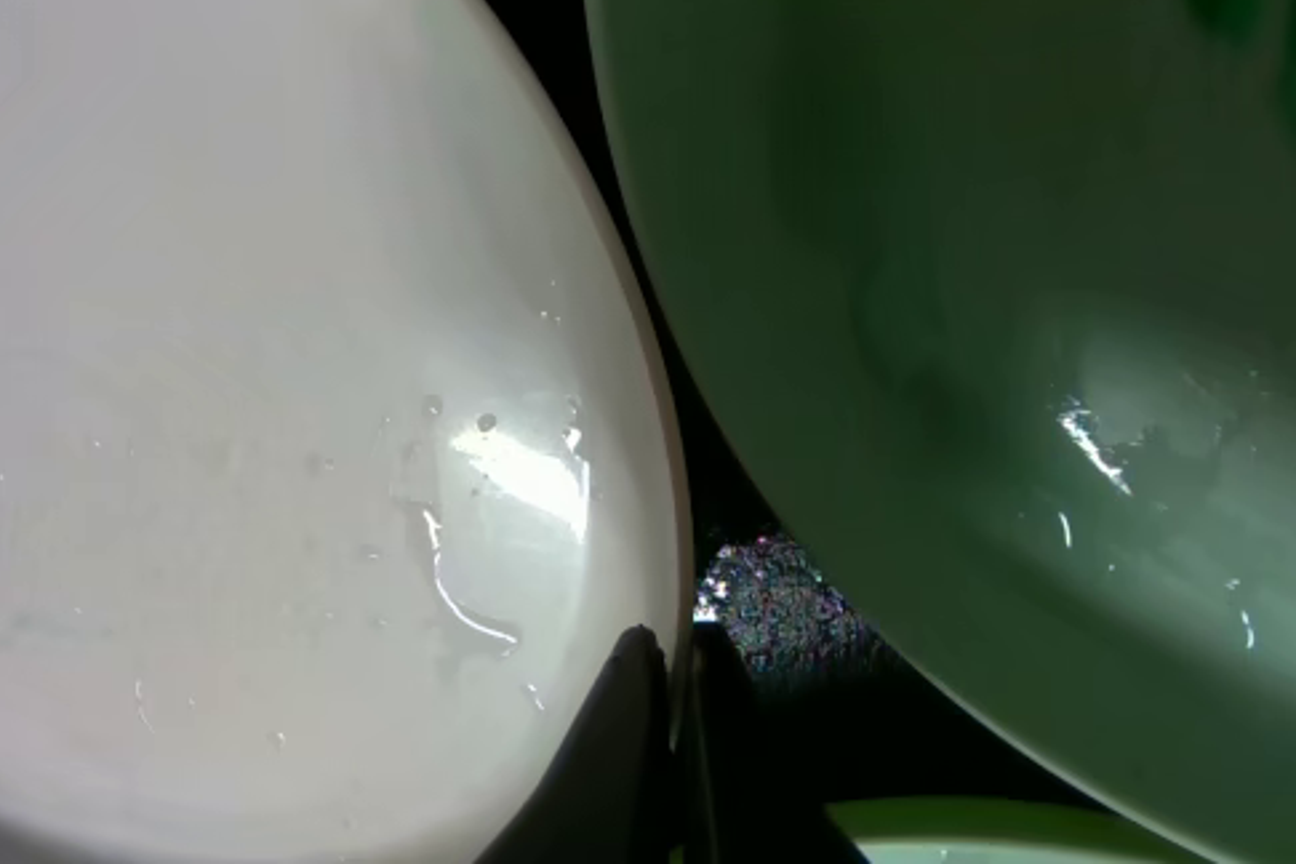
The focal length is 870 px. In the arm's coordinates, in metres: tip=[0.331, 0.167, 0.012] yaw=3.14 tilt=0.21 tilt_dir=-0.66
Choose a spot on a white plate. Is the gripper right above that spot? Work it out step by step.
White plate: pixel (164, 358)
Spot straight below the gripper: (685, 595)
Offset right in the image: about -0.067 m
Offset up in the image: about 0.031 m
Image right, in the arm's axes = (cos(yaw), sin(yaw)) = (cos(3.14), sin(3.14)) = (-1.000, 0.002)
Image up, in the arm's axes = (-sin(yaw), cos(yaw)) = (-0.002, -1.000)
Move = offset right * image right + offset up * image up = -0.067 * (-1.000, 0.002) + 0.031 * (-0.002, -1.000) = (0.067, -0.031) m
Goal = tip + move = (0.331, 0.167) + (0.067, -0.031) = (0.398, 0.136) m
Length of the move = sqrt(0.067^2 + (-0.031)^2) = 0.074 m
Lined up (within 0.02 m)? 0.074 >= 0.02, so no
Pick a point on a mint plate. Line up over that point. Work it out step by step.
Mint plate: pixel (1094, 254)
Spot straight below the gripper: (685, 595)
Offset right in the image: about 0.042 m
Offset up in the image: about 0.048 m
Image right, in the arm's axes = (cos(yaw), sin(yaw)) = (cos(3.14), sin(3.14)) = (-1.000, 0.002)
Image up, in the arm's axes = (-sin(yaw), cos(yaw)) = (-0.002, -1.000)
Move = offset right * image right + offset up * image up = 0.042 * (-1.000, 0.002) + 0.048 * (-0.002, -1.000) = (-0.042, -0.048) m
Goal = tip + move = (0.331, 0.167) + (-0.042, -0.048) = (0.289, 0.119) m
Length of the move = sqrt((-0.042)^2 + (-0.048)^2) = 0.064 m
Lined up to begin with (within 0.02 m)? 0.064 >= 0.02, so no
